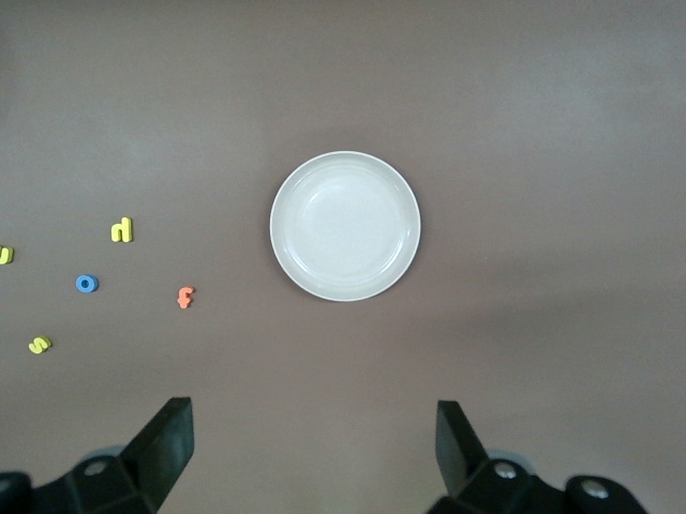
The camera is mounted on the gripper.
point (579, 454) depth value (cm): 63
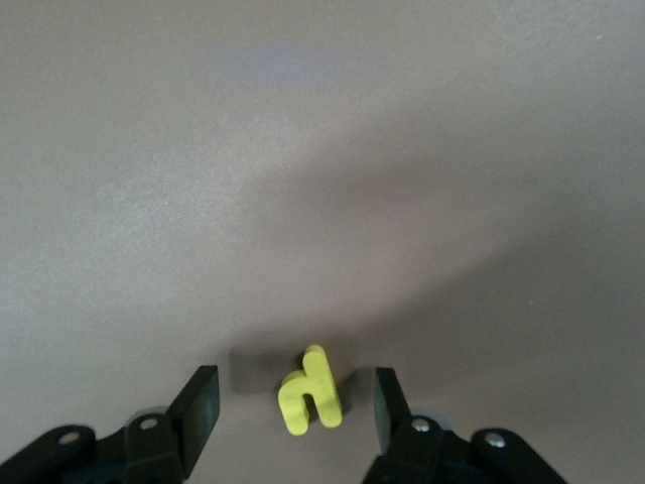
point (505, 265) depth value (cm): 15
